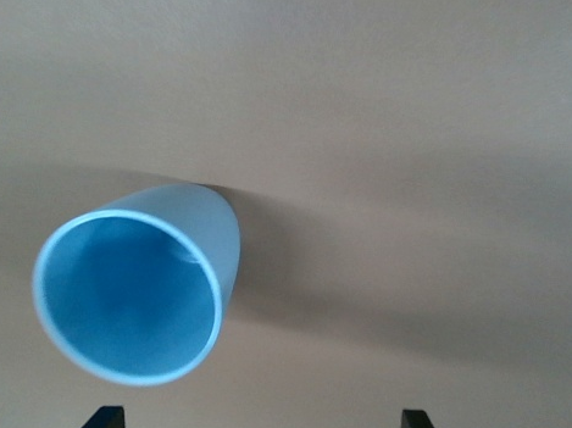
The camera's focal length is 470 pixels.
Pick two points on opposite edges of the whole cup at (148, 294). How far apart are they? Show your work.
Physical size ≈ 8.2 cm
Endpoints: (110, 204), (182, 375)
Size in pixels = √((182 − 110)² + (375 − 204)²) = 186 px
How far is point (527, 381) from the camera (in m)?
0.320
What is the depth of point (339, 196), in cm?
28.4
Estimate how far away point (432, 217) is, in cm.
28.5
